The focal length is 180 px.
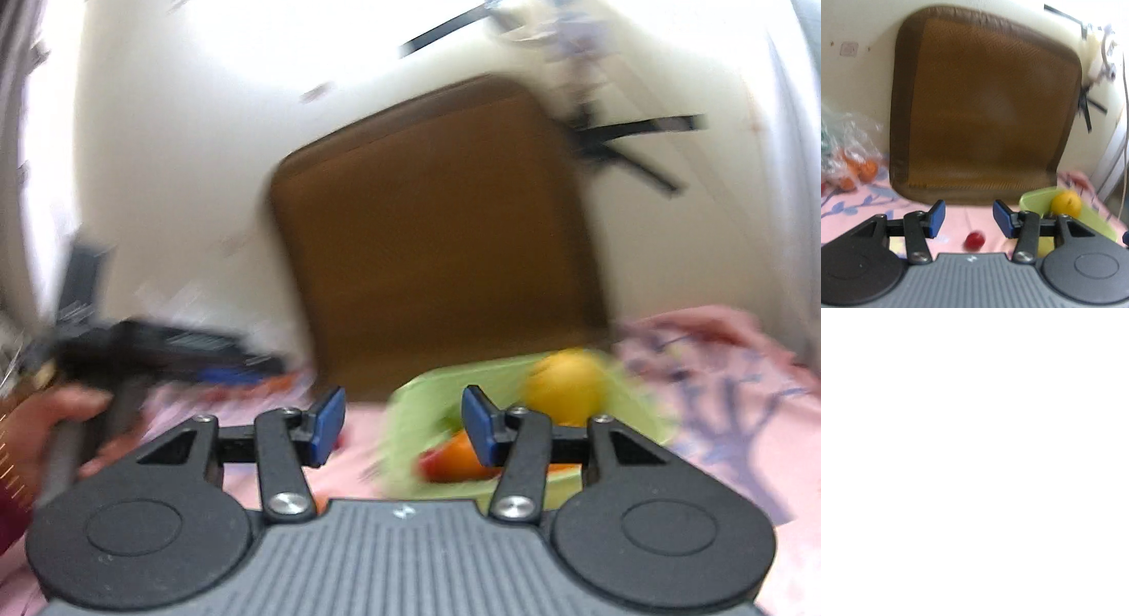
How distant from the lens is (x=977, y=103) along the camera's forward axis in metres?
0.294

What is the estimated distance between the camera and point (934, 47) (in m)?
0.231

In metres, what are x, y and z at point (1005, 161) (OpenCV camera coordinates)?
(0.065, 0.015, 0.363)

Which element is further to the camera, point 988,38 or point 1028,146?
point 1028,146

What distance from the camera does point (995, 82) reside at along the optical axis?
11.15 inches

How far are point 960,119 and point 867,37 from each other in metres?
0.221

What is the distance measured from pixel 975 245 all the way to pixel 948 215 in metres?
0.068

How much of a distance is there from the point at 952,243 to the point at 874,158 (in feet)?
0.642

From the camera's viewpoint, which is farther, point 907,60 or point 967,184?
point 967,184

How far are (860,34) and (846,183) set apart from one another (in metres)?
0.240

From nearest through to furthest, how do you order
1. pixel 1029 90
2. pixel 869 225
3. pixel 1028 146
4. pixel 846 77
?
pixel 869 225 < pixel 846 77 < pixel 1029 90 < pixel 1028 146

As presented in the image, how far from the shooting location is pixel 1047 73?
0.972ft

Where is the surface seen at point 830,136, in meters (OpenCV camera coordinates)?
(-0.227, -0.032, 0.208)

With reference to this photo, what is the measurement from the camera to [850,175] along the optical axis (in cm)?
21.9

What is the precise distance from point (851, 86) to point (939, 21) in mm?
176

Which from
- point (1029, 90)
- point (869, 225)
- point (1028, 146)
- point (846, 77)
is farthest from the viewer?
point (1028, 146)

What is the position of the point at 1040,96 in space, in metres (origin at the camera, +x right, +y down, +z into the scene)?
(0.128, -0.113, 0.316)

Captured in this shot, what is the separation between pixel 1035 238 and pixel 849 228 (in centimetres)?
21.6

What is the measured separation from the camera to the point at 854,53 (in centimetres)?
20.2

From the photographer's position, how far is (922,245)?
65mm

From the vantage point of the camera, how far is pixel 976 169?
0.350 m

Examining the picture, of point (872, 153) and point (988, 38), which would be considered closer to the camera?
point (988, 38)

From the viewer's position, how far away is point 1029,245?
0.063 metres
